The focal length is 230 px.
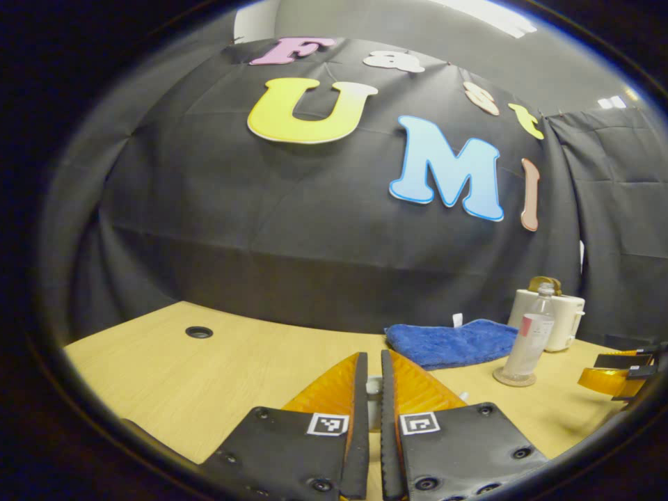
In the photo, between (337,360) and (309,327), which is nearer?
(337,360)

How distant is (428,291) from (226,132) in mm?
724

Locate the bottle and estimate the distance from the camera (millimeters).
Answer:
(529, 342), 223 millimeters

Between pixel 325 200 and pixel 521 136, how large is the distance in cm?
87.5

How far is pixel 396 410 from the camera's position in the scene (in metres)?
0.07

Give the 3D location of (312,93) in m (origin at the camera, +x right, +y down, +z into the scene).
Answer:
(-0.091, -0.535, 0.512)

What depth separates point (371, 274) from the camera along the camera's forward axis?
513 mm

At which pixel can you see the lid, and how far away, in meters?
[374, 389], 0.088 meters

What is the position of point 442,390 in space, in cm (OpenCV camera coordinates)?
(4.8, 7.5, 7.6)

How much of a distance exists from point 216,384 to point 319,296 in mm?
333

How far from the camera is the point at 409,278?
0.52m

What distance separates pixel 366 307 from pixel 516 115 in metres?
1.12

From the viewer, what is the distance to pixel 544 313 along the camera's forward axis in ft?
0.72

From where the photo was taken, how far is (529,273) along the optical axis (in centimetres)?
53.5

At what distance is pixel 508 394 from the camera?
0.632 ft

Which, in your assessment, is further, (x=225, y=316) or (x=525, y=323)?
(x=225, y=316)

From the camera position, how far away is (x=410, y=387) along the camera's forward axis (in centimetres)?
8.2

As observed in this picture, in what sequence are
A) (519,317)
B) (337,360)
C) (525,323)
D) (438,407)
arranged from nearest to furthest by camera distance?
1. (438,407)
2. (525,323)
3. (337,360)
4. (519,317)

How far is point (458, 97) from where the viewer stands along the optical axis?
54.9cm
